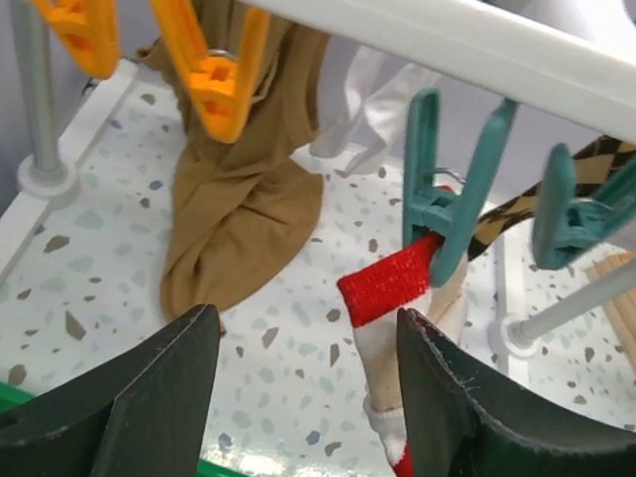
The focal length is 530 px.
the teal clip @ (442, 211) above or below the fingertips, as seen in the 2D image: above
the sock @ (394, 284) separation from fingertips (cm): 3
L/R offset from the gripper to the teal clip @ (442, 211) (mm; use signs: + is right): 38
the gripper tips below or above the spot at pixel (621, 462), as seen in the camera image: above
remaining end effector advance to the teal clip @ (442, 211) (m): 0.02
